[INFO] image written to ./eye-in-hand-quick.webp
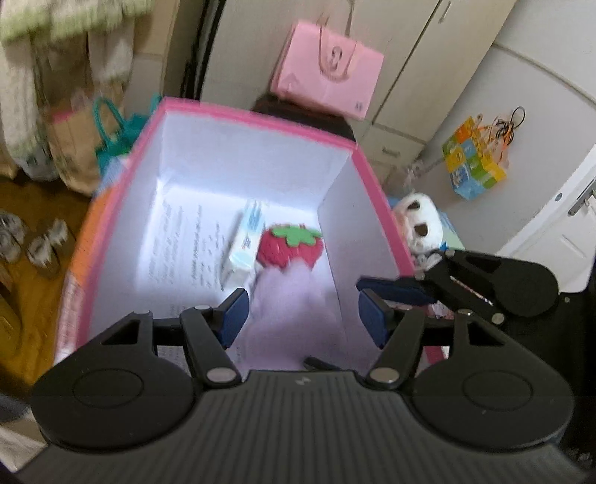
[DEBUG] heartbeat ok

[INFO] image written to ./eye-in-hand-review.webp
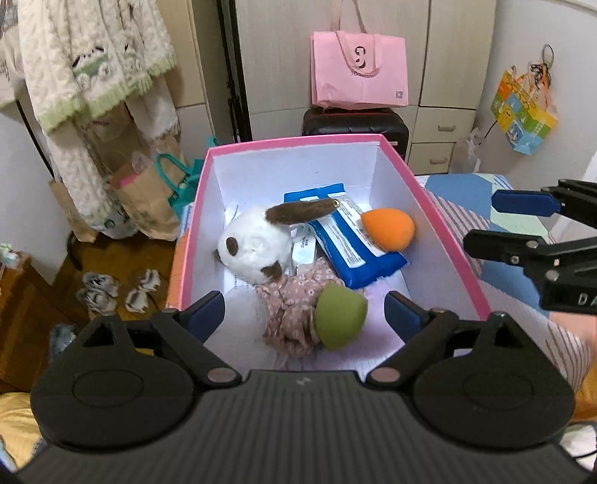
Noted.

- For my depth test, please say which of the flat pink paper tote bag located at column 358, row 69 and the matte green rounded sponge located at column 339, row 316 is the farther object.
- the flat pink paper tote bag
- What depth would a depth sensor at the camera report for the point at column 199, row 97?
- 983 millimetres
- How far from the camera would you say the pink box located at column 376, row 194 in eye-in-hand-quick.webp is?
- 244 millimetres
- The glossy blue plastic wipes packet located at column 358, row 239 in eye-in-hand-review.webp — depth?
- 271 millimetres
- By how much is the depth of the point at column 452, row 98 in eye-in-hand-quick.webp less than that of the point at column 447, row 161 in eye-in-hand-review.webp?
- 235 millimetres
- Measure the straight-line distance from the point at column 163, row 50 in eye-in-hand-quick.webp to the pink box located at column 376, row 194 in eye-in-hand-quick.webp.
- 1013 millimetres
